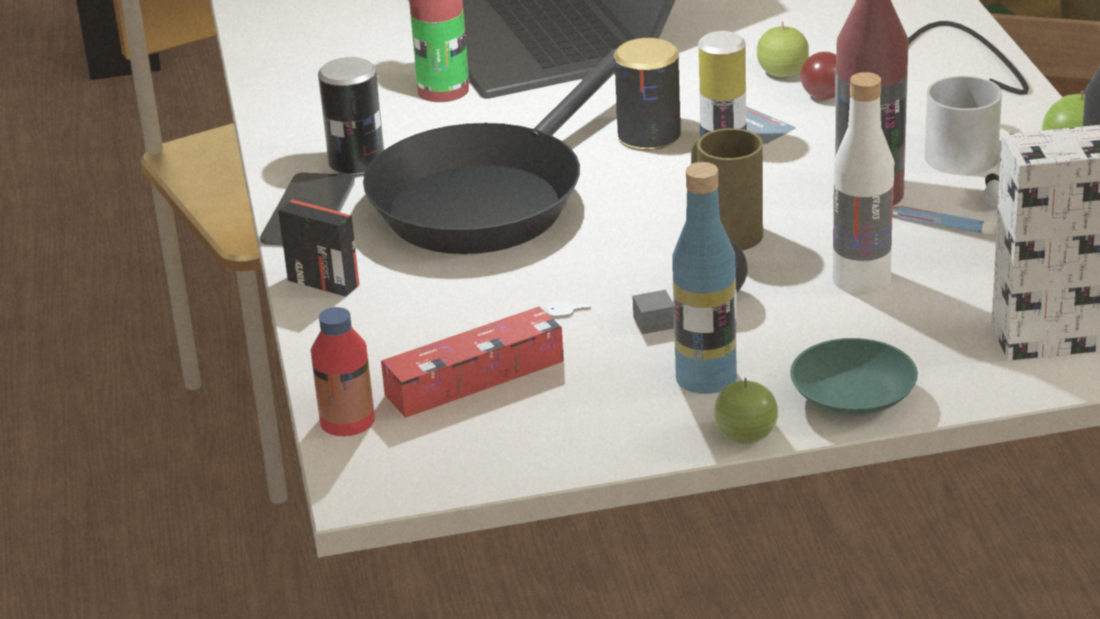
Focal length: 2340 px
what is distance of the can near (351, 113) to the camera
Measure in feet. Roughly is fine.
Approx. 9ft

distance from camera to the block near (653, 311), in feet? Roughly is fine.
Approx. 8ft

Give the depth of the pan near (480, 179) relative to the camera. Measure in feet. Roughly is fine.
Approx. 9ft

